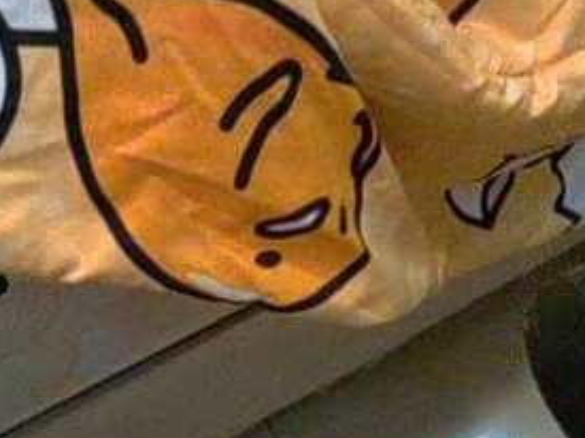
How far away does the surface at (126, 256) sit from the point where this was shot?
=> It's 32.1 cm away.
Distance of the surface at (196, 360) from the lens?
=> 55.2 cm from the camera.
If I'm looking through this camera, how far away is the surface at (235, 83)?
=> 30.2 cm.
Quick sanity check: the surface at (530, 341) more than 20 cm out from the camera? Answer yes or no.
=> no
